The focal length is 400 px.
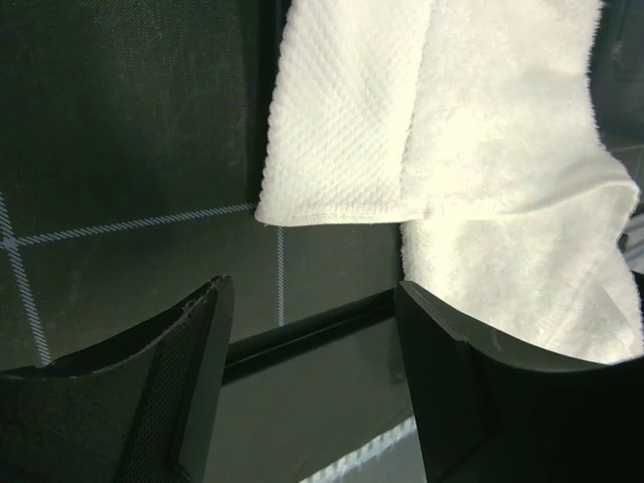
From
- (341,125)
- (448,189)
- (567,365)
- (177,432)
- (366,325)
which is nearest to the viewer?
(567,365)

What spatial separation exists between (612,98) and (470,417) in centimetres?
30.3

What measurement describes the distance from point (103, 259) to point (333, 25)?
0.415 feet

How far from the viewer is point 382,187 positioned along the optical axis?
0.198 meters

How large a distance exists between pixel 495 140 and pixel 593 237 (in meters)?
0.107

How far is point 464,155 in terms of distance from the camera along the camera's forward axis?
8.62 inches

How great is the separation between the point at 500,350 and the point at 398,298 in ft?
0.218

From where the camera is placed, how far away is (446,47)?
19.2 centimetres

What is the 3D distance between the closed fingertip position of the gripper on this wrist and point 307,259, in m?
0.060

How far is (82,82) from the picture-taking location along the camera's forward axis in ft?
0.425

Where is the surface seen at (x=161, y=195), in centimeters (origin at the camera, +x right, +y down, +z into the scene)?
(-6.4, -1.9, 15.6)

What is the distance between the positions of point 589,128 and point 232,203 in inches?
9.04

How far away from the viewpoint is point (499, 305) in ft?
0.866

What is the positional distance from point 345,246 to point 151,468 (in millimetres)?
155

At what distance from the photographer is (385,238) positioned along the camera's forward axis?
0.774 feet

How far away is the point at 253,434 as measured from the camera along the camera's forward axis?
8.91 inches

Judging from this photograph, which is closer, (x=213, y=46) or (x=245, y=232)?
(x=213, y=46)

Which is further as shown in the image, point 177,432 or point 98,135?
point 98,135

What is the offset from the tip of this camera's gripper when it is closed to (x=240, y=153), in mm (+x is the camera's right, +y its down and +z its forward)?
(-32, -57, 19)

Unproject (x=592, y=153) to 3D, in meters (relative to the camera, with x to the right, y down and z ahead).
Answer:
(0.173, -0.058, 0.251)

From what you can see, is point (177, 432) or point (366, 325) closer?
point (177, 432)

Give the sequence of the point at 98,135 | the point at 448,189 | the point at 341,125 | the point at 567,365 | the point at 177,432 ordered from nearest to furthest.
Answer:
the point at 567,365
the point at 177,432
the point at 98,135
the point at 341,125
the point at 448,189

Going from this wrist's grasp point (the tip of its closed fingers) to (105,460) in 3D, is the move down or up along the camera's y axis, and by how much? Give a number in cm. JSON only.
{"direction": "down", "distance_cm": 1.8}

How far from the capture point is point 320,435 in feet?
0.858

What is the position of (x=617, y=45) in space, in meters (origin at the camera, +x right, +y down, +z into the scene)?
(0.206, -0.139, 0.274)

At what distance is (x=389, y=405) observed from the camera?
0.968ft

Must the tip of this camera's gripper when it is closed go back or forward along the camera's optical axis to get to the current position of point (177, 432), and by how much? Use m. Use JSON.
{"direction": "back", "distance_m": 0.057}
